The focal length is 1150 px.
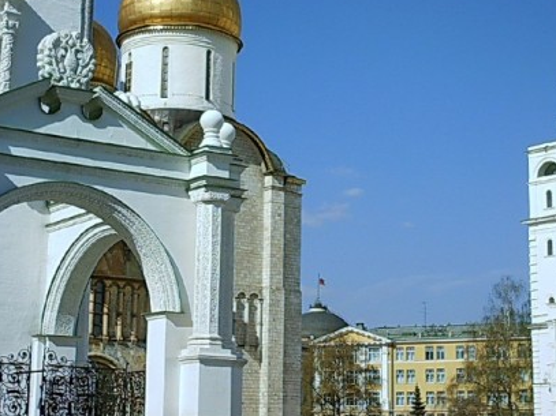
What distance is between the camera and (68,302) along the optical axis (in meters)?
17.8

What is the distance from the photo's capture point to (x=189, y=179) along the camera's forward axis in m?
15.5

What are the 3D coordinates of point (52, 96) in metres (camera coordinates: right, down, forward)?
(-2.88, -1.43, 14.72)

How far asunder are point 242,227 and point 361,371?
41705 mm

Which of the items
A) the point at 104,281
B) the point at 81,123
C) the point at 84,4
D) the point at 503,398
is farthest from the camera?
the point at 503,398

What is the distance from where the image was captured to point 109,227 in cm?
1659

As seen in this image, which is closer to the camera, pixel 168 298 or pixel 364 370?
pixel 168 298

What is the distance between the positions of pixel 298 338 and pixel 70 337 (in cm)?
1989

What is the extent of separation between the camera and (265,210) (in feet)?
120

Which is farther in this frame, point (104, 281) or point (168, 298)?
point (104, 281)

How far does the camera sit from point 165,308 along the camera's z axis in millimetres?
15117

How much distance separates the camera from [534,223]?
192 feet

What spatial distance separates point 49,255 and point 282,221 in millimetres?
18994

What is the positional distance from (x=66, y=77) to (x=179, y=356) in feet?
12.9

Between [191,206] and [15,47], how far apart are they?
15.8 ft

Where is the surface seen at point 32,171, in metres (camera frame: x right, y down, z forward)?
(-3.05, -0.46, 14.31)

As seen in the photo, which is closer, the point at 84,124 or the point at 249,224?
the point at 84,124

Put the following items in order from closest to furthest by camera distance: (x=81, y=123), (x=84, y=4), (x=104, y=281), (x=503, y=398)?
(x=81, y=123) < (x=84, y=4) < (x=104, y=281) < (x=503, y=398)

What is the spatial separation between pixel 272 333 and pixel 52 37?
22.3 metres

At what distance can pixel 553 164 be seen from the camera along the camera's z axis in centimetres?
5921

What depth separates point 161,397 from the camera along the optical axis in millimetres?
14933

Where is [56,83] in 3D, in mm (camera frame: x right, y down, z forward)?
(-2829, -1592, 14716)

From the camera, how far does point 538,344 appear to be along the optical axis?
56.0 m
